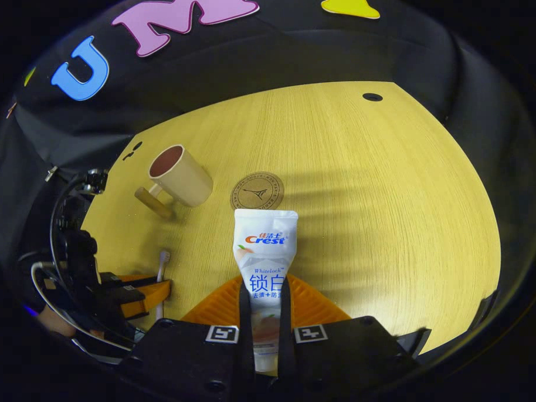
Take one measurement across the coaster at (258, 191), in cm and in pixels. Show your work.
Physical size ≈ 8.6 cm
Opposite edges: (233, 190), (283, 191)
Size in pixels = sqrt((283 - 233)^2 + (191 - 190)^2) = 50 px
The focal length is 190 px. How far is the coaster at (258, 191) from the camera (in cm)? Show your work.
Distance from the camera = focal length * physical size / size in pixels = 190 * 8.6 / 50 = 32.7 cm
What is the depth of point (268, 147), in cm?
36.4
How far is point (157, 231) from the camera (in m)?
0.332
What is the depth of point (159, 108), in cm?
58.8
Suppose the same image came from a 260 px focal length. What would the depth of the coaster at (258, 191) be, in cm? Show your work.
Distance from the camera = focal length * physical size / size in pixels = 260 * 8.6 / 50 = 44.7 cm
